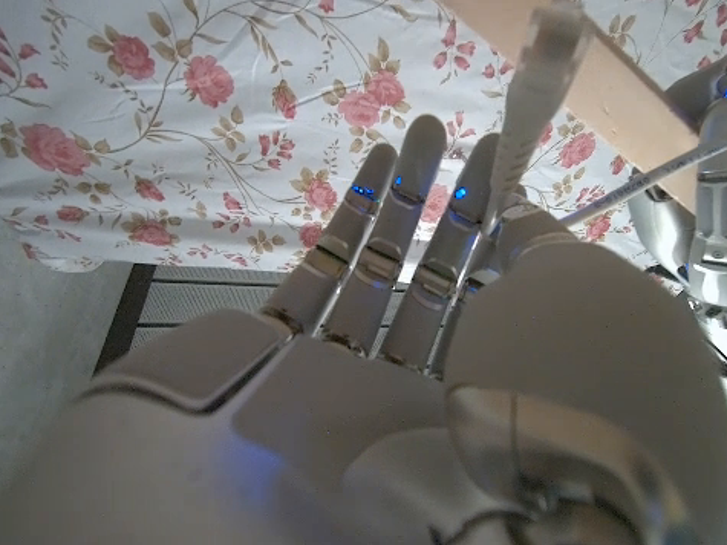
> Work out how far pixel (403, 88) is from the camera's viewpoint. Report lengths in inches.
20.3
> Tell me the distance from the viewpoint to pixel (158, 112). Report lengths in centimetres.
55.4
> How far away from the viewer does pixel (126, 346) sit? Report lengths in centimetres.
135.4
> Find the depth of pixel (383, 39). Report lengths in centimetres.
47.2
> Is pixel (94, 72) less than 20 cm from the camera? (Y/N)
N
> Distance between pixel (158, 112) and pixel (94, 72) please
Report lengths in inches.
3.0
